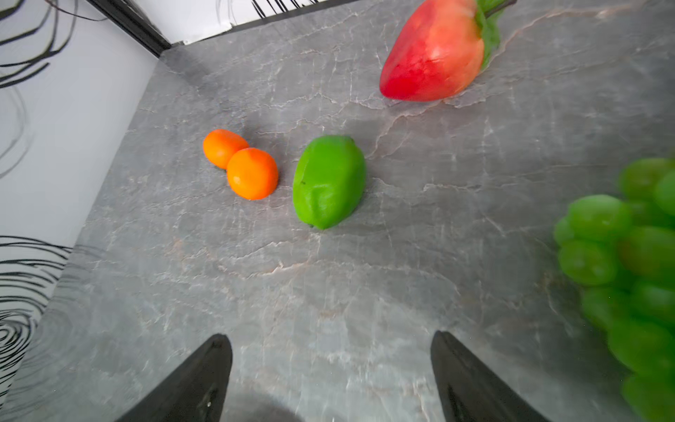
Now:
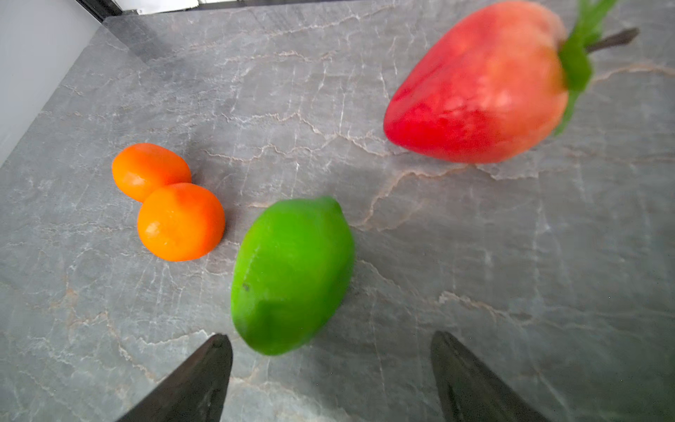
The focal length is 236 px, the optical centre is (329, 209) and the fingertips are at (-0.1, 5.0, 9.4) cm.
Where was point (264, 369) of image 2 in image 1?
[316, 254]
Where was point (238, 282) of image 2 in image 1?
[298, 181]
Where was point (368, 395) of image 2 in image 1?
[382, 252]
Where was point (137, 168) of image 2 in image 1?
[219, 143]
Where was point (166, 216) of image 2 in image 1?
[244, 168]
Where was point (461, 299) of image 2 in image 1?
[437, 185]
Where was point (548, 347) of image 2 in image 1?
[490, 200]
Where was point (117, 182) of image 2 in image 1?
[207, 155]
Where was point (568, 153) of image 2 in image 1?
[505, 81]
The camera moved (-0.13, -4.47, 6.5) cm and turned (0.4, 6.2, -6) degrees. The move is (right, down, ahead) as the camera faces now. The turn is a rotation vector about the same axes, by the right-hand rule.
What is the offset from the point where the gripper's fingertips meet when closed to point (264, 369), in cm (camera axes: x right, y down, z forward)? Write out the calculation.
In image 1: (316, 254)
Lens distortion: small
Corrected for the turn = (316, 254) rotated by (-0.4, -6.2, 6) degrees = (285, 253)
Shift in y = 253 − 369 = -116 px
Pixels from centre = 253 − 209 = 44 px
Depth = (focal length × move down − pixels from centre × move ahead) / shift = (236 × (-4.47) − 44 × 6.5) / (-116) = (-1054.92 − 286) / (-116) = -1340.92 / (-116) = 11.6 cm
Right of the camera ≈ -3.2 cm
Down from the camera ≈ 7.4 cm
Offset = (right, down, depth) − fingertips = (-3.2, 7.4, 11.6) − (-0.1, 5.0, 9.4) = (-3.1, 2.4, 2.2) cm
Between the fingers? no
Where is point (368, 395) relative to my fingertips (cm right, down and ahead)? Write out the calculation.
In image 1: (382, 252)
Lens distortion: small
Corrected for the turn = (382, 252) rotated by (-0.4, -6.2, 6) degrees = (351, 257)
Shift in y = 257 − 395 = -138 px
Pixels from centre = 257 − 209 = 48 px
Depth = (focal length × move down − pixels from centre × move ahead) / shift = (236 × (-4.47) − 48 × 6.5) / (-138) = (-1054.92 − 312) / (-138) = -1366.92 / (-138) = 9.9 cm
Right of the camera ≈ 1.6 cm
Down from the camera ≈ 7.3 cm
Offset = (right, down, depth) − fingertips = (1.6, 7.3, 9.9) − (-0.1, 5.0, 9.4) = (1.7, 2.3, 0.5) cm
Between the fingers? no
